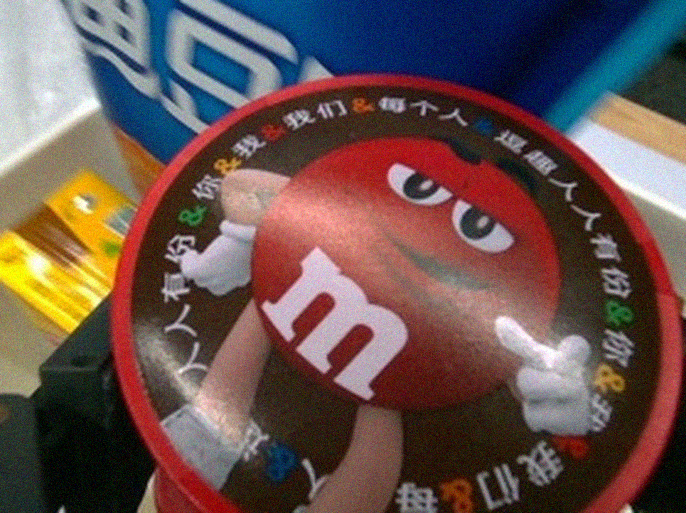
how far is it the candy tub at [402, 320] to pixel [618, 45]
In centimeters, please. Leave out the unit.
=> 4.8
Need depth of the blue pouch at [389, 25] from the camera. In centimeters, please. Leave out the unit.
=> 9.3
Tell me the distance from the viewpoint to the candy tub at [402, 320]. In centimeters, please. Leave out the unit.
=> 6.8
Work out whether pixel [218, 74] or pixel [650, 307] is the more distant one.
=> pixel [218, 74]
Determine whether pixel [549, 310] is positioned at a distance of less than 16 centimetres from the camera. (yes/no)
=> yes
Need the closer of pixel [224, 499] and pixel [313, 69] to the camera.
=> pixel [224, 499]
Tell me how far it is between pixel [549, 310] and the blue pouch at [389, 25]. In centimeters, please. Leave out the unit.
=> 5.6
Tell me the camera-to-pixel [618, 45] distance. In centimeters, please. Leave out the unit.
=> 7.5
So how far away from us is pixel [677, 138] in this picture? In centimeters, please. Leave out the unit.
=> 37.6
